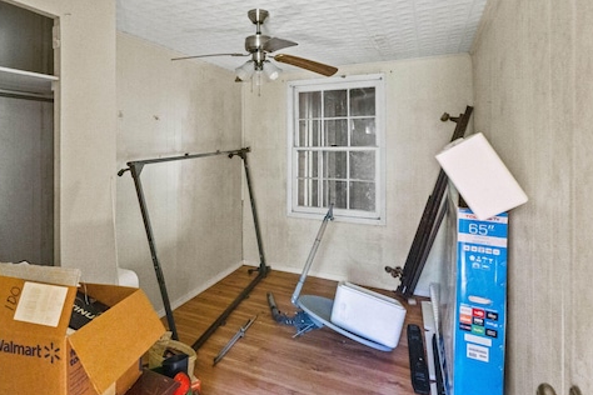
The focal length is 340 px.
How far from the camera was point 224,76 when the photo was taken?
409cm

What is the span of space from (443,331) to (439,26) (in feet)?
7.92

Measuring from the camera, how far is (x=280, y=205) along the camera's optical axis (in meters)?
4.59

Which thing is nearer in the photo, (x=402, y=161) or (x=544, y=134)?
(x=544, y=134)

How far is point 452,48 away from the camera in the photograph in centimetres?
349

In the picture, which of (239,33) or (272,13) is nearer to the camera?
(272,13)

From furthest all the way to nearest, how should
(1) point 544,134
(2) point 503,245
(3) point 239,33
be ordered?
(3) point 239,33 → (2) point 503,245 → (1) point 544,134

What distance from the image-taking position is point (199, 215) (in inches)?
148

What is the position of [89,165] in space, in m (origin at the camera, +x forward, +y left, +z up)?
(1.74, 1.16, 0.18)

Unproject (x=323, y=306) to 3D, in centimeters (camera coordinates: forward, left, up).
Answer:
(334, -23, -103)

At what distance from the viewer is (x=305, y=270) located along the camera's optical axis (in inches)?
133

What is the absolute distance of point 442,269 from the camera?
3.44 metres

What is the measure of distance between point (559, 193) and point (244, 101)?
12.9 feet

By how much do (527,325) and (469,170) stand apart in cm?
72

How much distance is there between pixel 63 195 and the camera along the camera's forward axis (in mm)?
1605

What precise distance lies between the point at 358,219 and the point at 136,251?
2576 mm

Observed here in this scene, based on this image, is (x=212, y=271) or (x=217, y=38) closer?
(x=217, y=38)

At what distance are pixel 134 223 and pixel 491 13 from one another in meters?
3.15

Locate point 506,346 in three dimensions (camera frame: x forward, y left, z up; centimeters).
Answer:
(213, -116, -83)

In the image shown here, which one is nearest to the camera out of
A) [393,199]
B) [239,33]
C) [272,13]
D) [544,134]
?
[544,134]

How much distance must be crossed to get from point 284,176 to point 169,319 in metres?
2.44

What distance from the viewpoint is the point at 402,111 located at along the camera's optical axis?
3.97 metres

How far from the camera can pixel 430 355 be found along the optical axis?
9.50 feet
